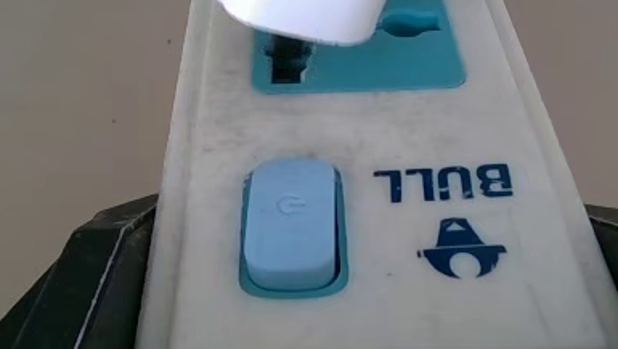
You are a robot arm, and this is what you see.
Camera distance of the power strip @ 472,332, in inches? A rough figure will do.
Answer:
approximately 3 inches
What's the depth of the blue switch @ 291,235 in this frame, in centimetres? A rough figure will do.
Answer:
approximately 8 centimetres
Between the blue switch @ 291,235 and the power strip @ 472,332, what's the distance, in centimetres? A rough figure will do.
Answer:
approximately 2 centimetres
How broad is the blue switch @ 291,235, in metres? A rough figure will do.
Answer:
approximately 0.01 metres
